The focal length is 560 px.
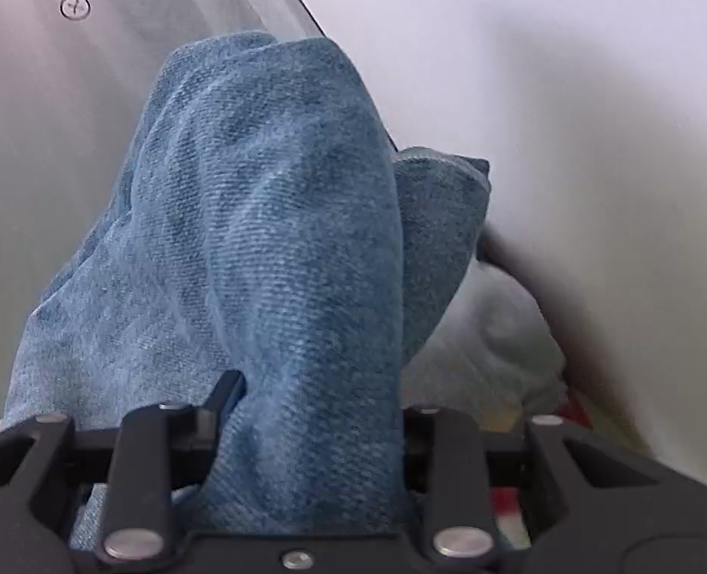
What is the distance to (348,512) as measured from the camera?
0.281 ft

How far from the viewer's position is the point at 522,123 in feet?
0.75

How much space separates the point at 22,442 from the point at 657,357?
257 millimetres

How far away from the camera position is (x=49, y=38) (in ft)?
1.31

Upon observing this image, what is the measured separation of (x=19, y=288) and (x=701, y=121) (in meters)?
0.56

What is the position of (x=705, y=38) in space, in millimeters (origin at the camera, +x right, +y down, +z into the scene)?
(86, -56, 105)

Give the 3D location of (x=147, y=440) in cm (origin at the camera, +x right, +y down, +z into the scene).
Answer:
(-3.1, 2.4, 8.0)

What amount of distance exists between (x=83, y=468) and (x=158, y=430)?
1.7 centimetres

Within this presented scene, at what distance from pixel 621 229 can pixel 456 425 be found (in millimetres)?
153

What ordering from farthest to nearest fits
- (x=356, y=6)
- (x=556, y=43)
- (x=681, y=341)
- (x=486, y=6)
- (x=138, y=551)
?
(x=356, y=6) → (x=681, y=341) → (x=486, y=6) → (x=556, y=43) → (x=138, y=551)

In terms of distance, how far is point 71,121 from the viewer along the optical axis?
44.0 centimetres

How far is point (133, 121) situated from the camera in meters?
0.46

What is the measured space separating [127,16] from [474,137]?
1.070 ft

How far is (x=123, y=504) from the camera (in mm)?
63

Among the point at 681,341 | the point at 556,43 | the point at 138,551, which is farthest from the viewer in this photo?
the point at 681,341

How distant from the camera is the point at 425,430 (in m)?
0.10

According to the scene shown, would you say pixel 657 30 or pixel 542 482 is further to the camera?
pixel 657 30

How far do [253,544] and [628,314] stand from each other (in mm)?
234

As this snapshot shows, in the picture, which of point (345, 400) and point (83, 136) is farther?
point (83, 136)

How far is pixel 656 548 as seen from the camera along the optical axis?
54 millimetres

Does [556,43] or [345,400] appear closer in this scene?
[345,400]

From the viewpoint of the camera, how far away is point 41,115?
16.78 inches

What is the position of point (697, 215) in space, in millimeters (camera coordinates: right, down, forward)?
(110, -20, 154)
